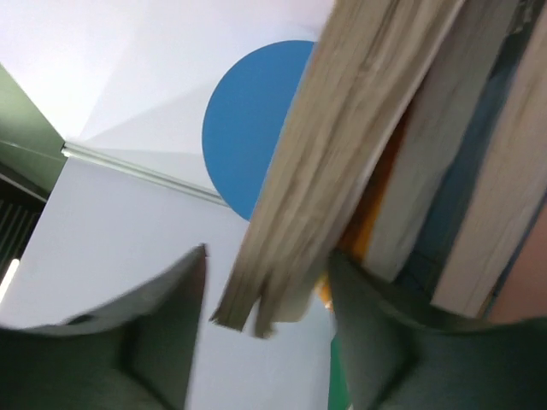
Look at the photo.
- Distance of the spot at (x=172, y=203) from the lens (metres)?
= 0.994
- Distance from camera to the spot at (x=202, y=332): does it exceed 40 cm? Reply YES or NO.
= YES
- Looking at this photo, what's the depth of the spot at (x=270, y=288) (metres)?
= 0.122
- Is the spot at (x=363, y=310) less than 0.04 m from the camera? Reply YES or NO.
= NO
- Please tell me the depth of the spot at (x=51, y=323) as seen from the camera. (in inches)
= 33.8
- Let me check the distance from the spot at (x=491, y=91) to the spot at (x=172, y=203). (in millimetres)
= 956
